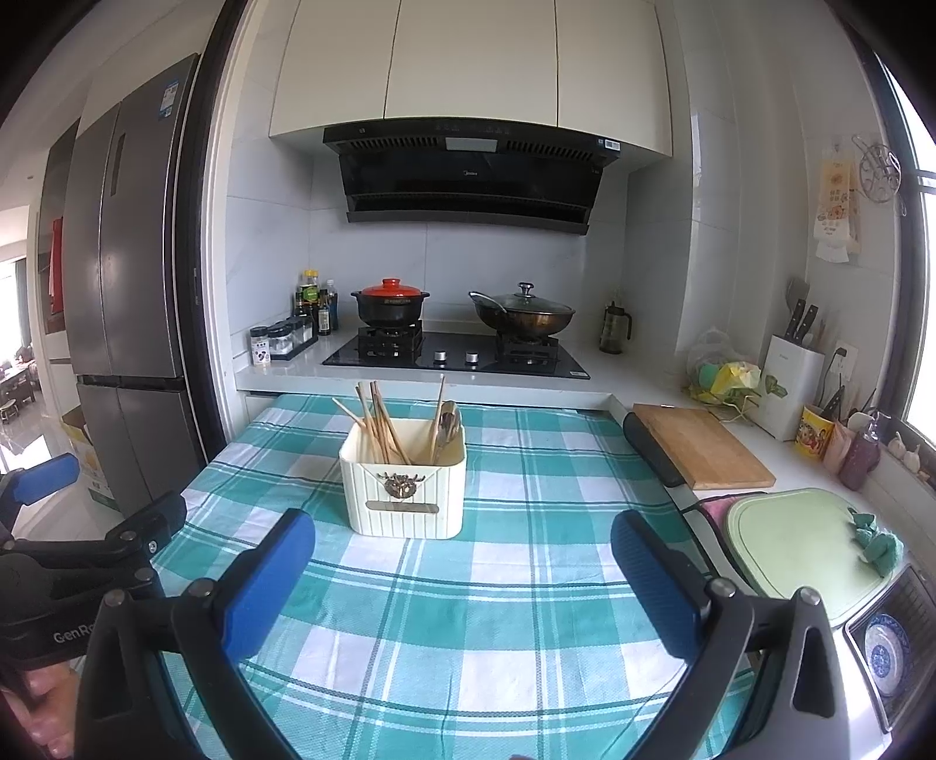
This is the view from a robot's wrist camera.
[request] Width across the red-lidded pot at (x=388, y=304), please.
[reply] 0.215 meters
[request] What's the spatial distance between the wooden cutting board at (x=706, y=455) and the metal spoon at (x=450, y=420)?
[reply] 0.482 meters
